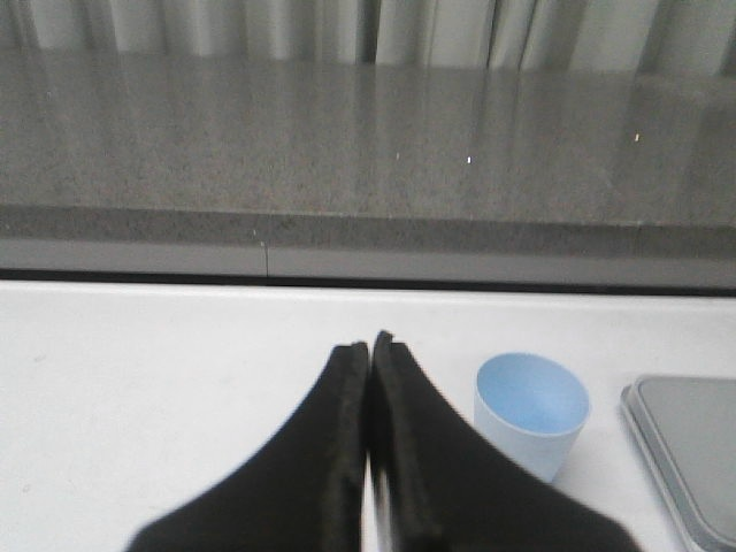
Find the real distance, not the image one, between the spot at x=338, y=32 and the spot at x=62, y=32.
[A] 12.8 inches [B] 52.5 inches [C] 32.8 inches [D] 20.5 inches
D

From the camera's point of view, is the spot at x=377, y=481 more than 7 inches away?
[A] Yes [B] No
B

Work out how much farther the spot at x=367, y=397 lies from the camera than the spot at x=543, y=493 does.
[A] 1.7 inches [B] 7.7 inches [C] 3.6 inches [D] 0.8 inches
A

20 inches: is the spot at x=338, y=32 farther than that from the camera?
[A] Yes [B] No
A

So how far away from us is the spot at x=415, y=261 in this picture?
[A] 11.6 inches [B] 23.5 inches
B

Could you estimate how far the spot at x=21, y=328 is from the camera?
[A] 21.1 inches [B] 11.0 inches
A

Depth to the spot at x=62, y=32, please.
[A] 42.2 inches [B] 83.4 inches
A

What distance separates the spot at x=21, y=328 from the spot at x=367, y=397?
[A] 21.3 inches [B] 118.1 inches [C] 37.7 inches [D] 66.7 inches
A

